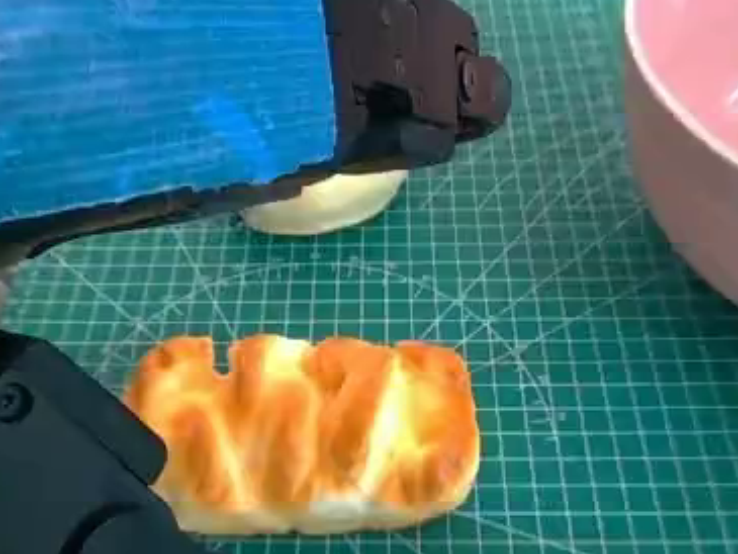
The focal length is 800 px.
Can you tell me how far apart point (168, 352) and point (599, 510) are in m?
0.147

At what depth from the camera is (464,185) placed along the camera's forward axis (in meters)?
0.351

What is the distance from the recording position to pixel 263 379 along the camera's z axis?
0.238 m

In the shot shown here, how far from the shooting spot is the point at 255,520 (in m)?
0.231

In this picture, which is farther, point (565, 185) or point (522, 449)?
point (565, 185)

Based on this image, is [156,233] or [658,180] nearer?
[658,180]

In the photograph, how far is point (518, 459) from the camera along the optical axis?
267 millimetres

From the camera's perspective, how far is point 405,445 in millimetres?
231

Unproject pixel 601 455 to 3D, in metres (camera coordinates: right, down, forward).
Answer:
(0.078, 0.060, 0.267)

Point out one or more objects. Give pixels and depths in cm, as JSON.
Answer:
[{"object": "golden ridged bread", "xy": [306, 429], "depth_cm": 22.8}, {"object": "round pale bun", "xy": [322, 201], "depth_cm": 31.2}]

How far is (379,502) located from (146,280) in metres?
0.147

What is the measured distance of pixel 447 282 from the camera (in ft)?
1.038

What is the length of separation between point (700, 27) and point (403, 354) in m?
0.188

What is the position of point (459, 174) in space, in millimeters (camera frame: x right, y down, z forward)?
(40, -45, 355)

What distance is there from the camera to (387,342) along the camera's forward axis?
0.299m

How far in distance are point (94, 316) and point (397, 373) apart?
0.452 feet

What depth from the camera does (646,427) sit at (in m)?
0.273
